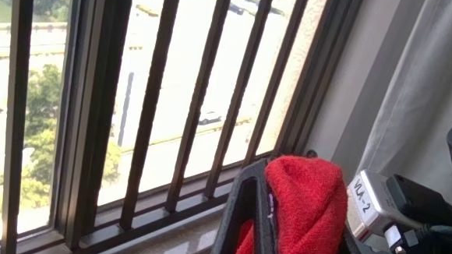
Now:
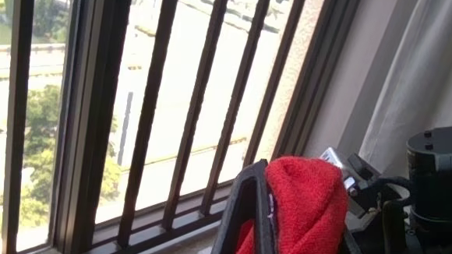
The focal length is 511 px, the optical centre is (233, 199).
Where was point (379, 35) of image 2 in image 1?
[390, 16]
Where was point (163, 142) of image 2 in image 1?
[167, 122]
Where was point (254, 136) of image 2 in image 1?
[260, 118]
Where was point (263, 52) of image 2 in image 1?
[270, 34]
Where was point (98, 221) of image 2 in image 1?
[100, 203]
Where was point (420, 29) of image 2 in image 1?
[437, 9]
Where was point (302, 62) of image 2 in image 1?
[310, 42]
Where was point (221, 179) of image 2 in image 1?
[226, 161]
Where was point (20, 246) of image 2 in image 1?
[21, 228]
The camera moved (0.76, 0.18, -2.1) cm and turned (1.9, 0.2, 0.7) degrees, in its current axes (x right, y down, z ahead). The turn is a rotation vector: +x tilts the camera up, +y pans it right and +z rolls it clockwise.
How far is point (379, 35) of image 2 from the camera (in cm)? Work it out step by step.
In image 1: (390, 16)
Lens distortion: small
Corrected for the turn = (390, 16) rotated by (-1.9, -0.2, -0.7) degrees = (384, 33)
Disparity in x = 384 - 379 = 5 px, too small to triangulate
Depth by eye ≈ 129.9 cm
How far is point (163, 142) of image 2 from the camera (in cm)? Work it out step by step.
In image 1: (167, 122)
Lens distortion: small
Corrected for the turn = (167, 122) rotated by (-1.9, -0.2, -0.7) degrees = (165, 140)
Disparity in x = 165 - 163 = 2 px, too small to triangulate
Depth by eye ≈ 107.4 cm
